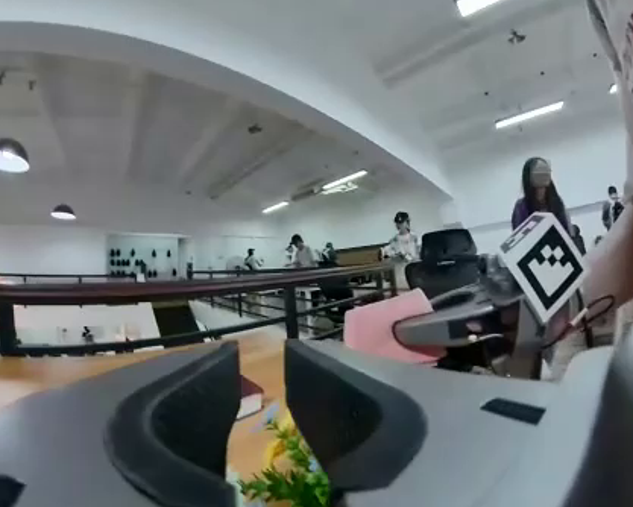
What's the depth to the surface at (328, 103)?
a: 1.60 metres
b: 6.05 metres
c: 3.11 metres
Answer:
a
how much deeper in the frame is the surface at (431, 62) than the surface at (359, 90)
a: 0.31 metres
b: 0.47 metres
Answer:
a
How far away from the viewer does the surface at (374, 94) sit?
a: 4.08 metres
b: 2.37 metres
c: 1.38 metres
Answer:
b
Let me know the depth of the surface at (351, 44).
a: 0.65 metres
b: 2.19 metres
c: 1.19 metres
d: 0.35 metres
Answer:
b
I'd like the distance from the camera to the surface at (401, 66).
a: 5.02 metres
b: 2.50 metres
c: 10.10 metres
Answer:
b
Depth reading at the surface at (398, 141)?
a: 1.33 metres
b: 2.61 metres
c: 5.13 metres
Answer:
b
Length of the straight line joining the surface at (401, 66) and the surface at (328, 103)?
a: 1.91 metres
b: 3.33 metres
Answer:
a
